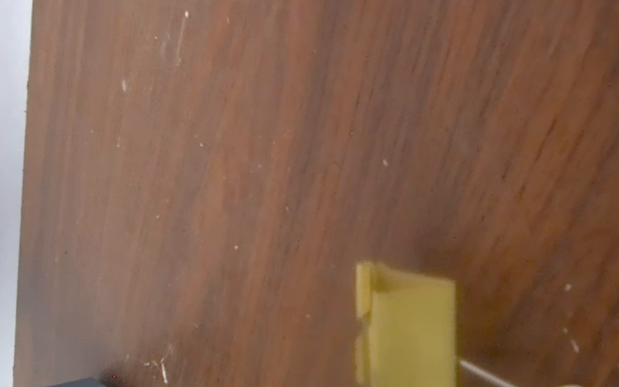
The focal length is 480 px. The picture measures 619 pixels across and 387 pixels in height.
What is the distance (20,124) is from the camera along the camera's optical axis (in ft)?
1.193

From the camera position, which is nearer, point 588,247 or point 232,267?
point 588,247

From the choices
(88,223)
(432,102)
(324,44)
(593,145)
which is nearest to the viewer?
(593,145)

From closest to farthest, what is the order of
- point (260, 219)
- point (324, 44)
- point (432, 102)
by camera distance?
point (432, 102)
point (324, 44)
point (260, 219)

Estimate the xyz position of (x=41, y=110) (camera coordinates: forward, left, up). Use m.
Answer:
(0.321, 0.170, 0.050)

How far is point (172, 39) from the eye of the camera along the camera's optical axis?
205 millimetres

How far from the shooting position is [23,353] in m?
0.386

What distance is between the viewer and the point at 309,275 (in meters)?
0.159

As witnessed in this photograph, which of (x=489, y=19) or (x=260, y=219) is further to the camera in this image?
(x=260, y=219)

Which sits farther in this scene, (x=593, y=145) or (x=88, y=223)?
(x=88, y=223)

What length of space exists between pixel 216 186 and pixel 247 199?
19 millimetres

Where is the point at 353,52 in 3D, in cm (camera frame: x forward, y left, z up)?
(13.7, -1.4, 3.9)

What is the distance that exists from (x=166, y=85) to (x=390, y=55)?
118 mm

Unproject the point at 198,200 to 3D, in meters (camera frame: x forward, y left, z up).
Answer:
(0.201, 0.044, -0.002)

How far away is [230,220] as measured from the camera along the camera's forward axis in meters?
0.187

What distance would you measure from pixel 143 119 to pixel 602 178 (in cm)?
19.3

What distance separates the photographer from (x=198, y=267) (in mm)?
205

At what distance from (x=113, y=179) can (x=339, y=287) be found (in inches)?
6.11

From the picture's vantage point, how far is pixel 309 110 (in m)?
0.152

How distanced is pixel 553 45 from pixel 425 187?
4.4 cm

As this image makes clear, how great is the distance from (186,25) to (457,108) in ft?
0.413

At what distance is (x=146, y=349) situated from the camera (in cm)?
24.4

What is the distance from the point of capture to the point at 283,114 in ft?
0.526
